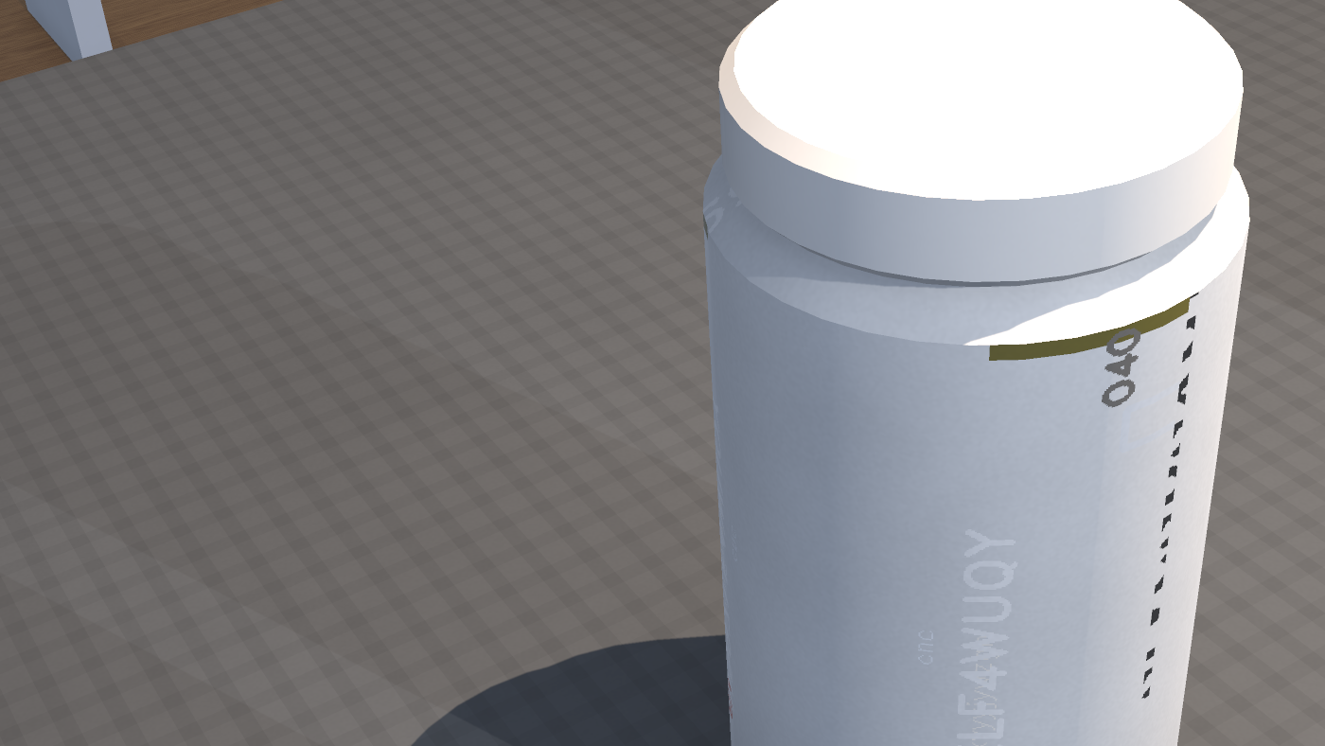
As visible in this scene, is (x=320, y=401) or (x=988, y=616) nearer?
(x=988, y=616)

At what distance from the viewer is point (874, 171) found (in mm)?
222

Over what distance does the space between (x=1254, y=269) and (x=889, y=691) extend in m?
0.210

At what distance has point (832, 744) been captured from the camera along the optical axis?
0.274 metres

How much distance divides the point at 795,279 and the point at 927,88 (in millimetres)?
28

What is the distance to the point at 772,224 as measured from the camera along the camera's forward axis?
23.6 cm

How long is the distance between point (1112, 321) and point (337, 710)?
6.62 inches

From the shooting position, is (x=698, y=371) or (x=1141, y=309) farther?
(x=698, y=371)

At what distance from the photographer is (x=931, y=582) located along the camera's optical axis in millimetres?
249

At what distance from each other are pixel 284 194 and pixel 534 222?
0.221 ft

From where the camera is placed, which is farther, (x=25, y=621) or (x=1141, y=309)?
(x=25, y=621)

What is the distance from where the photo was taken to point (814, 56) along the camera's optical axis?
245 mm

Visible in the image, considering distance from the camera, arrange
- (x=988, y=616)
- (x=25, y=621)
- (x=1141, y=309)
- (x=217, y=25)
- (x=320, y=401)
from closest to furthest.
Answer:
(x=1141, y=309), (x=988, y=616), (x=25, y=621), (x=320, y=401), (x=217, y=25)

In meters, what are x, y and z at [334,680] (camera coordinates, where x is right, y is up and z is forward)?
(-0.058, -0.055, 0.343)

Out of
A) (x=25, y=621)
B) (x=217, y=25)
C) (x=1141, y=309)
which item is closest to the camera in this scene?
(x=1141, y=309)

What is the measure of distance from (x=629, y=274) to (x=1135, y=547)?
0.698 ft

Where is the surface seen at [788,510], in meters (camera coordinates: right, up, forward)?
(0.017, -0.018, 0.255)

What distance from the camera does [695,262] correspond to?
449 mm

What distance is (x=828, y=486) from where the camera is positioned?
0.810 feet

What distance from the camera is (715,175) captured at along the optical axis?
259 mm

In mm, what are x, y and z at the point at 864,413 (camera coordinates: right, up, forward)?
(25, -5, 237)

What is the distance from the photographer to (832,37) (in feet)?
0.817

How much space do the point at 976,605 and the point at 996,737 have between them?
25 millimetres
